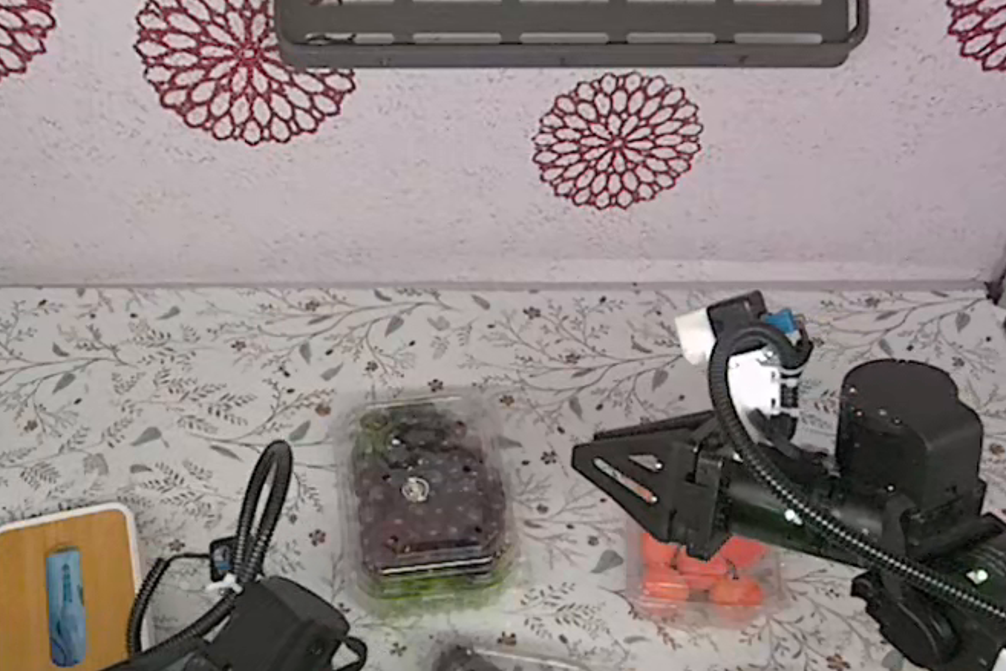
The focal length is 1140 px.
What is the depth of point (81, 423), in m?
1.127
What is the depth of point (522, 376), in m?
1.170
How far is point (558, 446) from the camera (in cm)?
111.4
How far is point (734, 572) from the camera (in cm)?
97.2
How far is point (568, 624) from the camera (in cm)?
98.8
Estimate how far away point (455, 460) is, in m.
1.003
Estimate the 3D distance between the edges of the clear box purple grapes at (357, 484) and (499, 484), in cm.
12.8
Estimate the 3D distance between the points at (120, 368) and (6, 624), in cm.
33.6
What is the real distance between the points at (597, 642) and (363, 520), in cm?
22.6
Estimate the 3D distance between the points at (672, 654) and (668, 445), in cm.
37.3
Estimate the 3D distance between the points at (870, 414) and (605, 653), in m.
0.451
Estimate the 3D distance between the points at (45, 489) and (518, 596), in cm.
45.5
